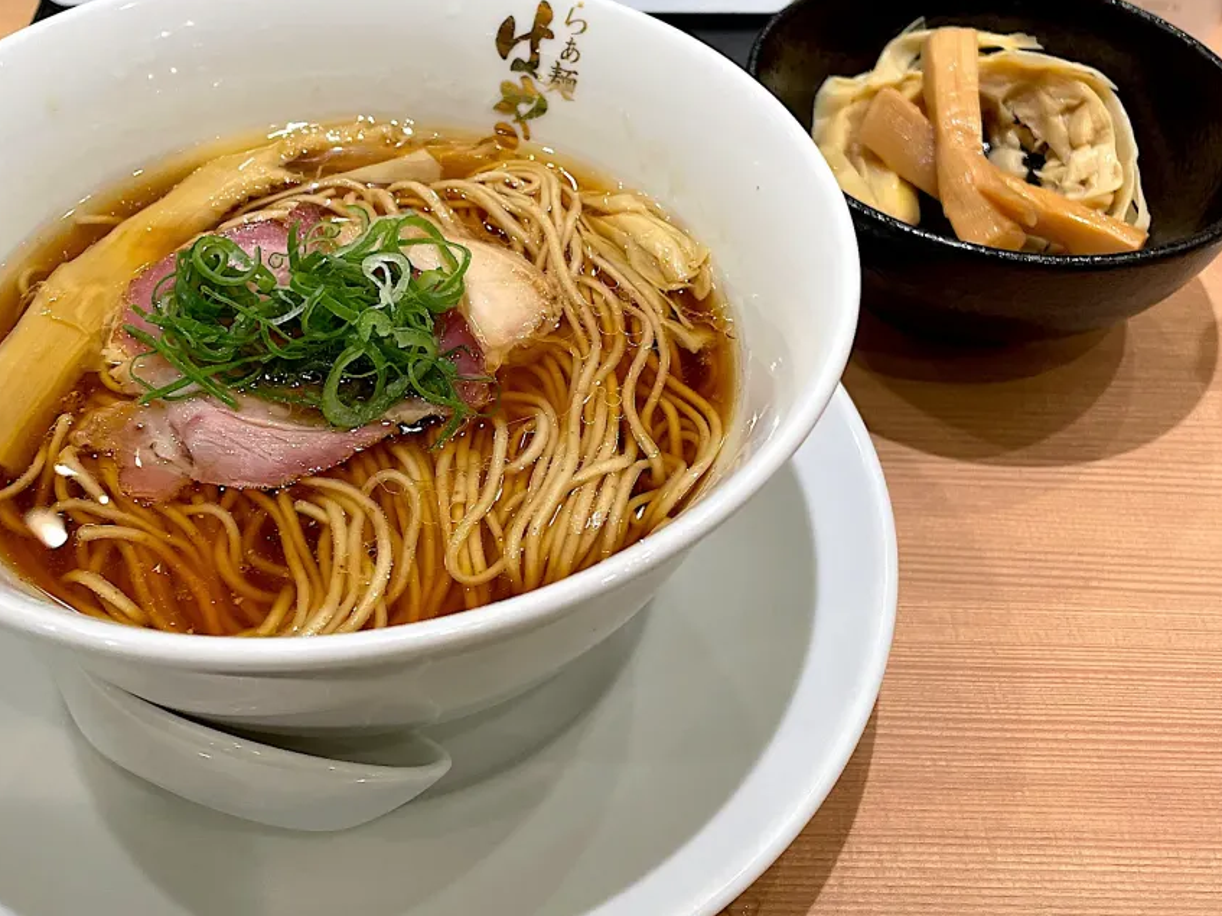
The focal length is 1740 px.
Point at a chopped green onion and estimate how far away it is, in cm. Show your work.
Pixel: (310, 320)
Opposite edges: (126, 329), (455, 306)
Apparent size = √((455 − 126)² + (329 − 306)²) = 330 px
Real size ≈ 6.6 cm
Distance = focal length × real size / apparent size = 1740 × 6.6 / 330 = 34.8 cm
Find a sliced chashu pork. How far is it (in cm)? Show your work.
Pixel: (283, 429)
Opposite edges: (97, 446), (551, 299)
Apparent size = √((551 − 97)² + (446 − 299)²) = 477 px
Real size ≈ 9.6 cm
Distance = focal length × real size / apparent size = 1740 × 9.6 / 477 = 35.0 cm
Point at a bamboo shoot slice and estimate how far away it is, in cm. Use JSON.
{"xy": [94, 299], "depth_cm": 36.3}
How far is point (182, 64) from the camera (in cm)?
37.3
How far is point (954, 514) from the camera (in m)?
0.391
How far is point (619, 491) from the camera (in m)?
0.347
